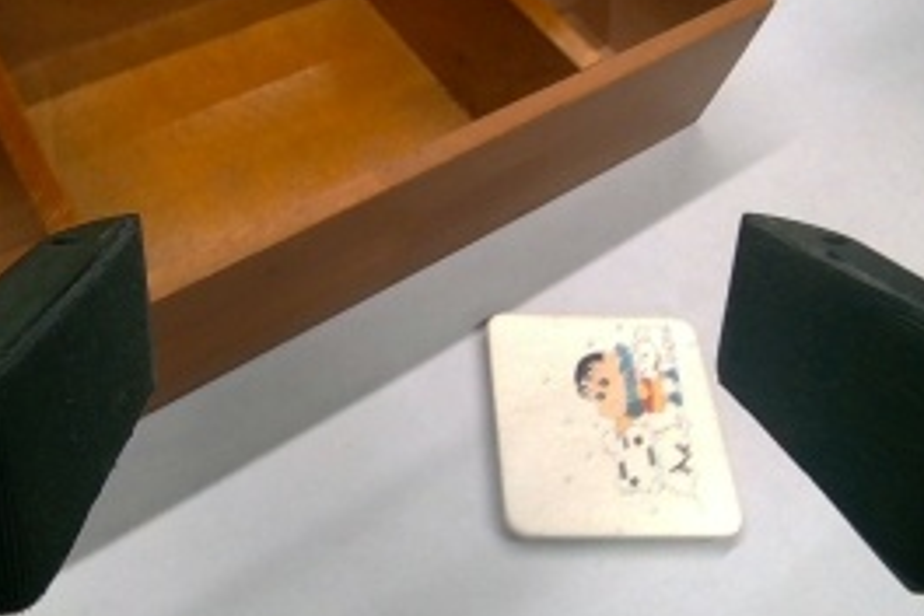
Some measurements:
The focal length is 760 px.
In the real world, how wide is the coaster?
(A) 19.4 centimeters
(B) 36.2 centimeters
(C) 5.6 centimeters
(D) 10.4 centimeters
(C) 5.6 centimeters
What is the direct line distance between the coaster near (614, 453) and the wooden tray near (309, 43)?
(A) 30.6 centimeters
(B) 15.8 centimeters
(B) 15.8 centimeters
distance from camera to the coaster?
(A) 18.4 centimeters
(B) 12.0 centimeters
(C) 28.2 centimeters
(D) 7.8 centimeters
(A) 18.4 centimeters
